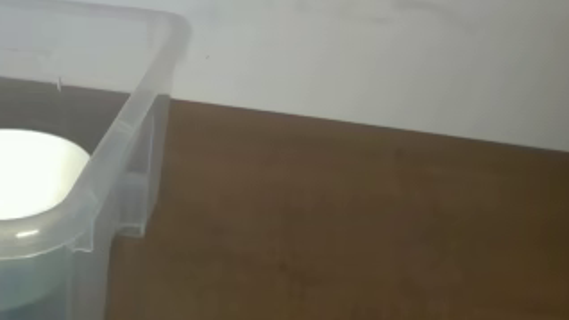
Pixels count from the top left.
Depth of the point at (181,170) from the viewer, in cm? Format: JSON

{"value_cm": 49.2}

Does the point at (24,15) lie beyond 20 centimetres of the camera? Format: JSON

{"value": true}

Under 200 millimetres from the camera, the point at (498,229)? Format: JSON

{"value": false}

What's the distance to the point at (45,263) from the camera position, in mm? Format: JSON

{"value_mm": 206}

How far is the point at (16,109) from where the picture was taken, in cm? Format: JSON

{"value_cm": 43.9}

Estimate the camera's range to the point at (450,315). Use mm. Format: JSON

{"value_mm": 377}

